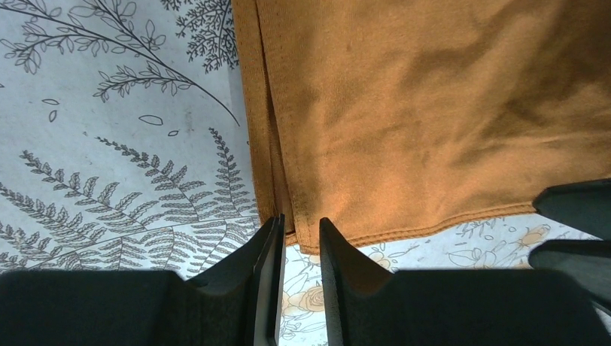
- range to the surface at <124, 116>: 0.123 metres
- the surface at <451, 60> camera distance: 0.130 metres
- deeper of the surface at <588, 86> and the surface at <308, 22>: the surface at <588, 86>
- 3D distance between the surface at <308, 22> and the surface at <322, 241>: 0.078 metres
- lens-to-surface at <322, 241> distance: 0.121 metres
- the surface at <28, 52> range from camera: 0.107 metres
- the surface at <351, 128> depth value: 0.138 metres
